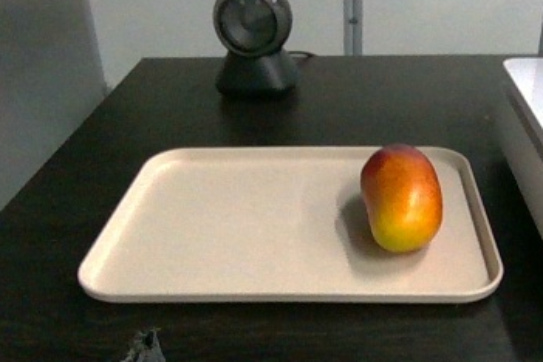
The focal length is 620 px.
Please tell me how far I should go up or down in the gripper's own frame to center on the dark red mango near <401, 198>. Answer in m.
0.157 metres down

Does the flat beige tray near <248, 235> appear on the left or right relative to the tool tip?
left

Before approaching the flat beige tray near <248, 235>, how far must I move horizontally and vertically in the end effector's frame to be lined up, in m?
0.091 metres to the left, then 0.204 metres down

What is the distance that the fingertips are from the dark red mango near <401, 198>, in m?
0.353 metres

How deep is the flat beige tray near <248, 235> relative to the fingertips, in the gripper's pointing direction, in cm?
33.7 centimetres

